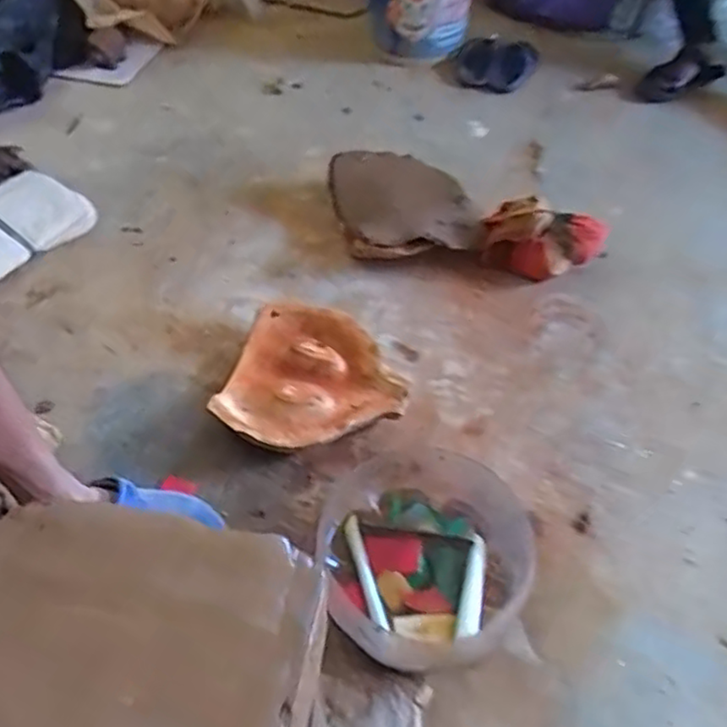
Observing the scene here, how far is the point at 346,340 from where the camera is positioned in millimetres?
1028

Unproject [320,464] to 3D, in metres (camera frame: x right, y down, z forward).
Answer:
(-0.059, 0.140, 0.927)

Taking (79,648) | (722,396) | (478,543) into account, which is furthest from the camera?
(722,396)

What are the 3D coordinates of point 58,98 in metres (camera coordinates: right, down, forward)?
(-0.683, -0.594, 1.498)

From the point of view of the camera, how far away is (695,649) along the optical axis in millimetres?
772

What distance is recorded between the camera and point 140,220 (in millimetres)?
1264

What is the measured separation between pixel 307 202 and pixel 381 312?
0.320 meters

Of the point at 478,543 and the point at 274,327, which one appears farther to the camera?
the point at 274,327

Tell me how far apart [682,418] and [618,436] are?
0.104 m

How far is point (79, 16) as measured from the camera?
5.351 feet

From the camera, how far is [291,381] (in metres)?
0.948

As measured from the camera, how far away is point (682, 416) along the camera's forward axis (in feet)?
3.219

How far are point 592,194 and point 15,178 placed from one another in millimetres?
1136

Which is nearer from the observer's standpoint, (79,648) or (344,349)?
(79,648)

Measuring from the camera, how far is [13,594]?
54.4 centimetres

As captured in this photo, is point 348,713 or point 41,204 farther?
point 41,204

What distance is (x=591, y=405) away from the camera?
3.304 feet

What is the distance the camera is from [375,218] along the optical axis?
4.158 feet

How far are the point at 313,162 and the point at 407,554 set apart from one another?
2.789ft

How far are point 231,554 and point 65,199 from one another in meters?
0.938

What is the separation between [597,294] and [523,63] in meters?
0.779

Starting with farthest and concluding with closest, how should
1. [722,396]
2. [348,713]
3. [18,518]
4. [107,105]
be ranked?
[107,105]
[722,396]
[348,713]
[18,518]

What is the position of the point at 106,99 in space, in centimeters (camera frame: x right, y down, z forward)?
(-58.3, -59.8, 151.5)
